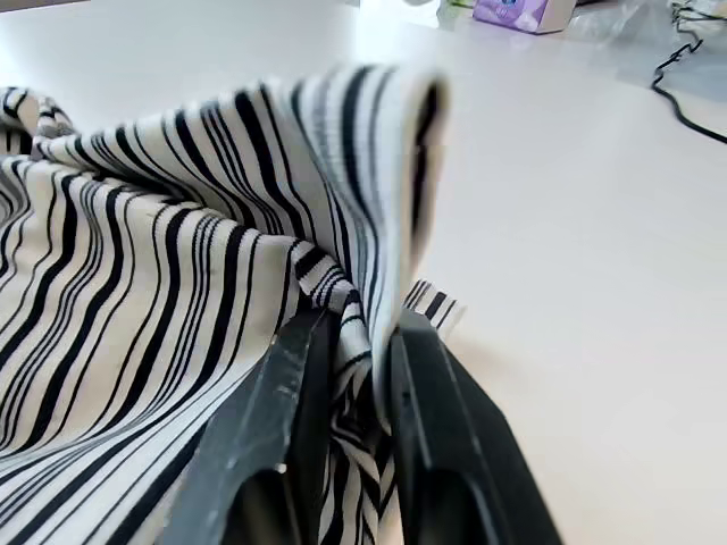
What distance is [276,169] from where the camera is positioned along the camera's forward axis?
0.299ft

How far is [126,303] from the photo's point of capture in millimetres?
115

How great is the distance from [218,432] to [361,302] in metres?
0.04

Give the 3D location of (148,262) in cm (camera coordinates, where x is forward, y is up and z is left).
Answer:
(11.3, 1.0, 7.1)

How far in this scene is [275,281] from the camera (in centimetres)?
10.3

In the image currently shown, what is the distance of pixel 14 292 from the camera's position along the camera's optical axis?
0.12 metres

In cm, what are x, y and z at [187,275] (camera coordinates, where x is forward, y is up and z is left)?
(11.1, 0.5, 5.6)

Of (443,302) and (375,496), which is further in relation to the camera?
(443,302)

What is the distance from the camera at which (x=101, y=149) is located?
10.9 centimetres

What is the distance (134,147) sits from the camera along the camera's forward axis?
0.10 metres

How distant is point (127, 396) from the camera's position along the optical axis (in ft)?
0.34

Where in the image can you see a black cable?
[677,109]

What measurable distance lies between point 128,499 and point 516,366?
0.427 ft

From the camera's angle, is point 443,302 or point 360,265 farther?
point 443,302

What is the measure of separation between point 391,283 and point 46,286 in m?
0.12

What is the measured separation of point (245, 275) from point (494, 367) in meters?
0.10

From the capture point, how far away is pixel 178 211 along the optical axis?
0.351 ft

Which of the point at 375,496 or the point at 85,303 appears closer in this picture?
the point at 375,496

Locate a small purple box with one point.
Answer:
[521, 15]
